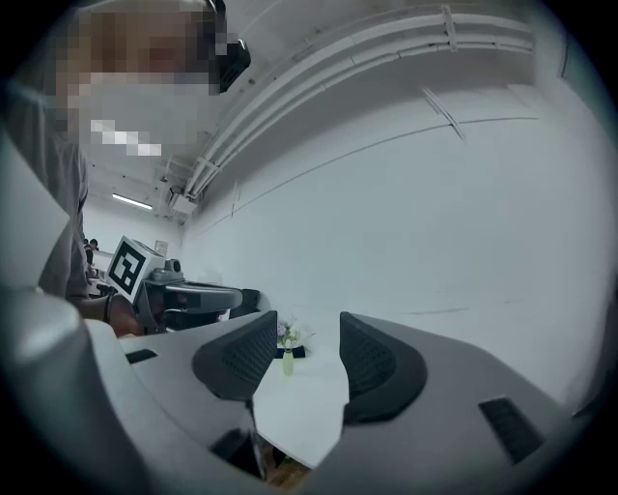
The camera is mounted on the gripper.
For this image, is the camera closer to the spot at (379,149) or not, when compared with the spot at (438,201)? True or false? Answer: False.
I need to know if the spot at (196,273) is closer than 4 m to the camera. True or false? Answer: True.
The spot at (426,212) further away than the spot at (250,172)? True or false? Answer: False.
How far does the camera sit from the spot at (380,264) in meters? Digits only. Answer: 0.703
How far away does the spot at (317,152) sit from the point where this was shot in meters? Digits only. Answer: 1.147
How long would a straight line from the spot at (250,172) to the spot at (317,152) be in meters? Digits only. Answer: 1.112
